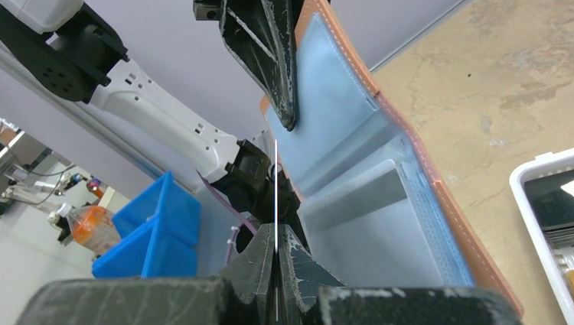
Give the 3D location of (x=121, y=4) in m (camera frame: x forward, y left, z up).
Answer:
(0.615, 0.307, 0.293)

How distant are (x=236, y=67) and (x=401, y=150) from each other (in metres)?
0.635

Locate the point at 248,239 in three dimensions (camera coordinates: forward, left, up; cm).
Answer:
(59.9, 7.1, -14.1)

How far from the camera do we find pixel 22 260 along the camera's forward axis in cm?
245.1

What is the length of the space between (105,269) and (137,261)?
70 mm

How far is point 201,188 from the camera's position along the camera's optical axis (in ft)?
2.760

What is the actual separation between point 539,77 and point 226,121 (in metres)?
0.590

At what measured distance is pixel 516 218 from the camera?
341 millimetres

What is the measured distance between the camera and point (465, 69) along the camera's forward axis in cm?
52.7

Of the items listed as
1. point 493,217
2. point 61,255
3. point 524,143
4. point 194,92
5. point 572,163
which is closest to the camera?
point 572,163

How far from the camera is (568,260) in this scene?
290mm

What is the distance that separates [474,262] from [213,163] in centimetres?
38.6

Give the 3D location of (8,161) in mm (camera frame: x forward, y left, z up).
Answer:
(1024, 880, 2)

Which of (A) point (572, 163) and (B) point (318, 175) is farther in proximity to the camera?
(A) point (572, 163)

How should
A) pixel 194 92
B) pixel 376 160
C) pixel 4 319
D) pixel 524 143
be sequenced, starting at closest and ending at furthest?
1. pixel 376 160
2. pixel 524 143
3. pixel 194 92
4. pixel 4 319

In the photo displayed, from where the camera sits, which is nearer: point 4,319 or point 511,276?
point 511,276

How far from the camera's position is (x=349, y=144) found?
0.157 meters

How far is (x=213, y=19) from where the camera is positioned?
210 mm

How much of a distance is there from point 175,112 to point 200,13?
25.6 cm

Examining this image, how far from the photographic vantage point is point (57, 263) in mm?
2601

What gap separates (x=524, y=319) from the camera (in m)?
0.284

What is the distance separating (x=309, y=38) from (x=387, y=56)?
63.5 cm

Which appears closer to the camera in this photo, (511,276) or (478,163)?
(511,276)
